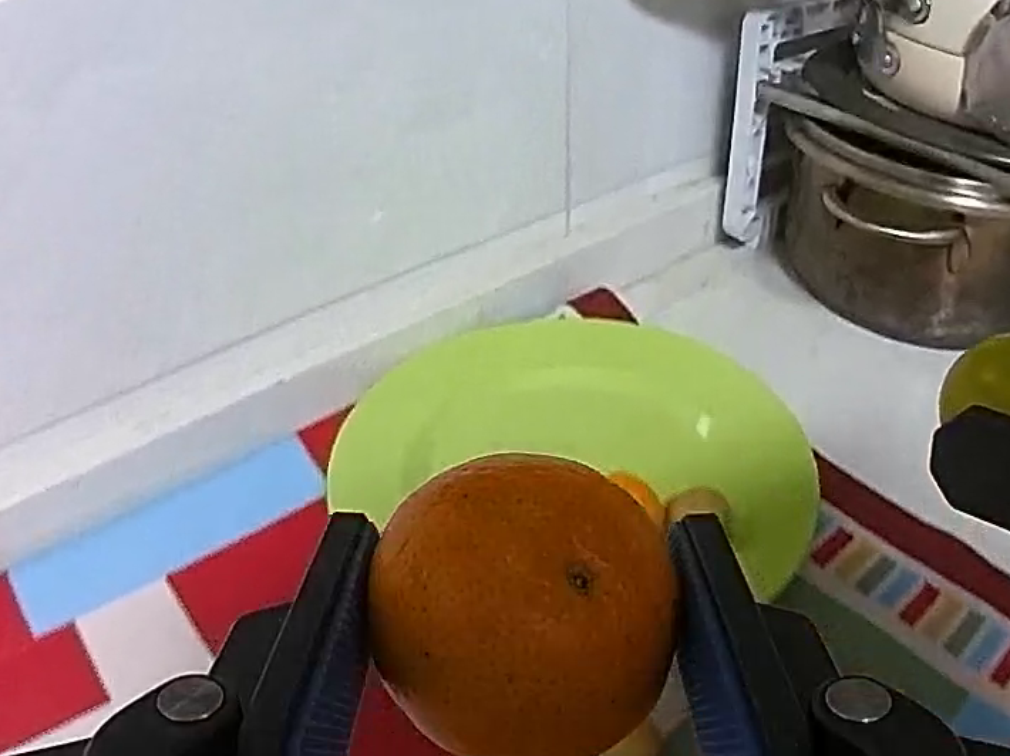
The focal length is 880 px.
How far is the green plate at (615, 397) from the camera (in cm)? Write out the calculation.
Real size ≈ 22.1 cm
Edges: (365, 397), (816, 484)
Size in pixels = √((816 - 365)² + (484 - 397)²) = 459 px
Depth = focal length × real size / size in pixels = 880 × 22.1 / 459 = 42.4 cm
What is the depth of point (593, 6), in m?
0.460
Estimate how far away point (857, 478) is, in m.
0.406
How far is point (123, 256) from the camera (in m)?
0.345
